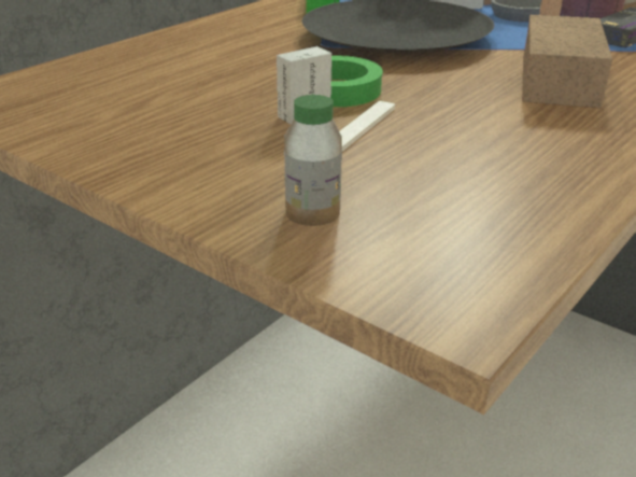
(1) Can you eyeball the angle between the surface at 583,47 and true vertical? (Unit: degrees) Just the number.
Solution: 90
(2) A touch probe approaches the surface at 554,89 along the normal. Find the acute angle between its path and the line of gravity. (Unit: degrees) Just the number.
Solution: 90
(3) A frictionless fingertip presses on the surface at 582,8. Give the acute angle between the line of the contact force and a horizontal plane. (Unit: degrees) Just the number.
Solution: 3
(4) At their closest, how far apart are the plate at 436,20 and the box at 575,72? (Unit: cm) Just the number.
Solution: 4.9
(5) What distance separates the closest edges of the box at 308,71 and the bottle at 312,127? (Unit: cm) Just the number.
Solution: 16.4
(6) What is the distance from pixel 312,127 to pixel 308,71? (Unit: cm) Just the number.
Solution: 21.5
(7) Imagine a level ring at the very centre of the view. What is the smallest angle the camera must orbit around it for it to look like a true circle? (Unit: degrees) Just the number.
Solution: 59
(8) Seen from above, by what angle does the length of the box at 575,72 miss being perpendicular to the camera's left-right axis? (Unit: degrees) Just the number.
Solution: 14
